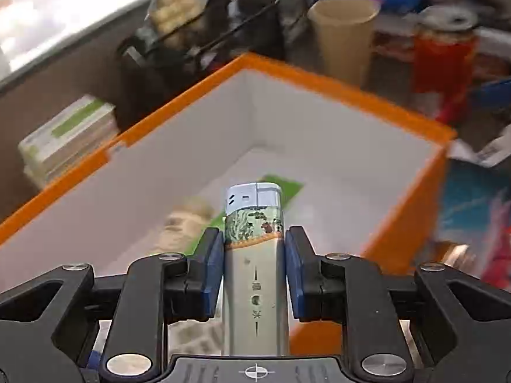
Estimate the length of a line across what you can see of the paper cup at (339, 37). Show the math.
True size ≈ 6.3 cm
Edge pixels: (315, 33), (371, 43)
Apparent size = √((371 - 315)² + (43 - 33)²) = 57 px
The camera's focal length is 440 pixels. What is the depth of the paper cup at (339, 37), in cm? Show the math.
Depth = focal length × true size / apparent size = 440 × 6.3 / 57 = 48.6 cm
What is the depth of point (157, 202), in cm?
36.2
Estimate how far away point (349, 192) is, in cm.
37.2
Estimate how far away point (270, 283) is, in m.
0.120
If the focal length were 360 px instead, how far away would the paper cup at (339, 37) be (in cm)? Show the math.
Depth = focal length × true size / apparent size = 360 × 6.3 / 57 = 39.8 cm
